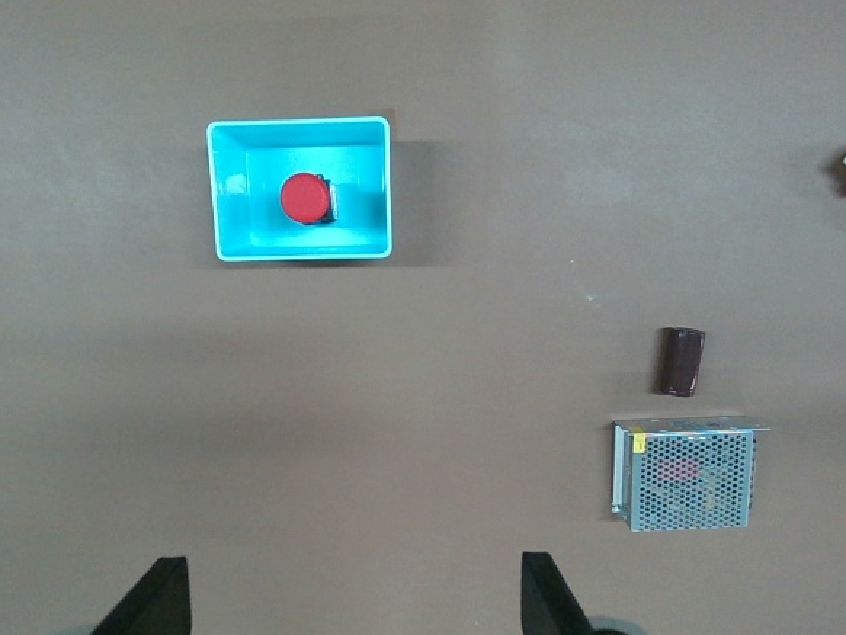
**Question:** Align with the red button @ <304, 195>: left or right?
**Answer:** Left.

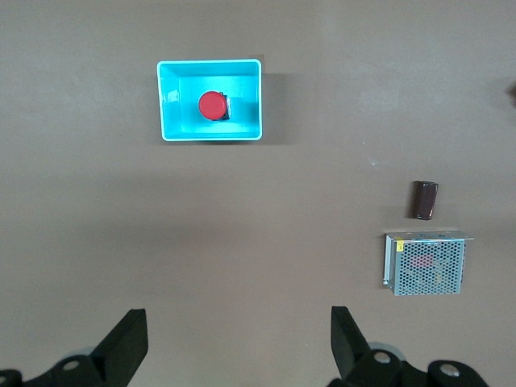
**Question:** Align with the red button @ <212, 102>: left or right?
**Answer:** Left.

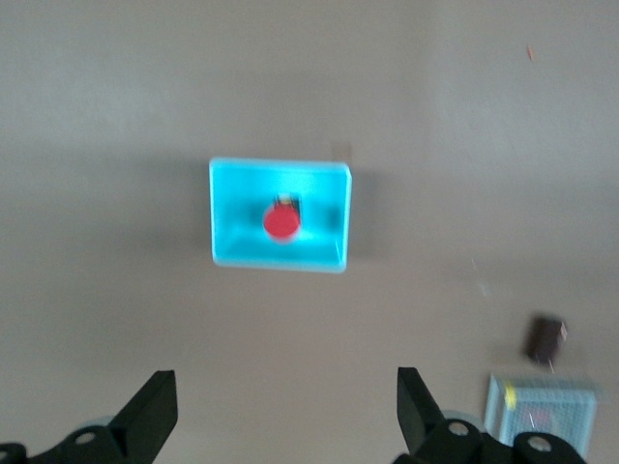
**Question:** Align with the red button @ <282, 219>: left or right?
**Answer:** Left.

